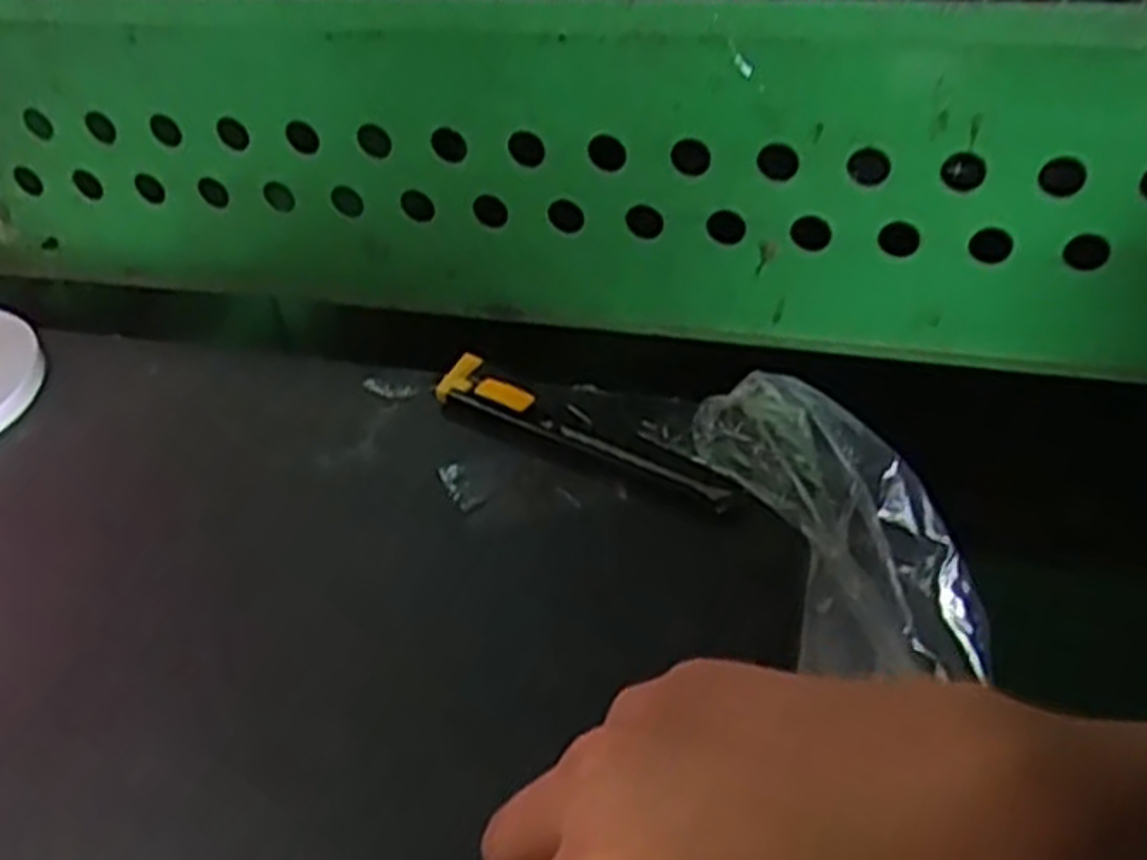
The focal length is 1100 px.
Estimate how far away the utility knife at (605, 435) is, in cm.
51.7
